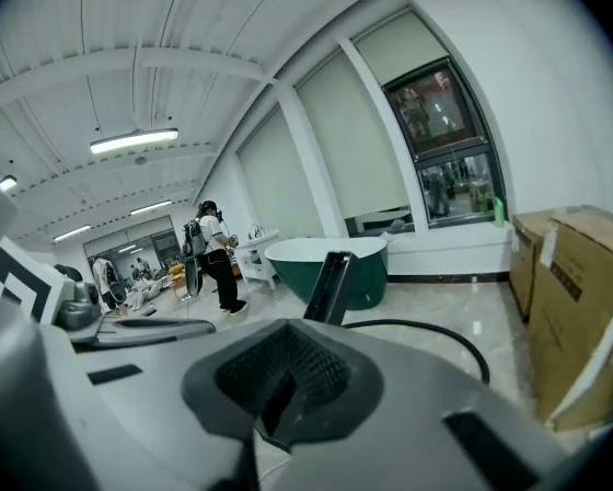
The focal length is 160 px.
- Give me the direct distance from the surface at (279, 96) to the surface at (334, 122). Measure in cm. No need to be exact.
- Roughly 86 centimeters.
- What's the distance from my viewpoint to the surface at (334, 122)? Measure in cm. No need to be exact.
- About 153 centimeters.
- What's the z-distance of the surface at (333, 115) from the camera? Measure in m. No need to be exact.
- 1.51 meters from the camera.
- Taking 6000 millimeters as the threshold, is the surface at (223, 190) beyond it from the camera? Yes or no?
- no
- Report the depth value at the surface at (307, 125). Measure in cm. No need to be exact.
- Looks like 167 centimeters.
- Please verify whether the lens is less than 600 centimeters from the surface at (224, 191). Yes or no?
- yes
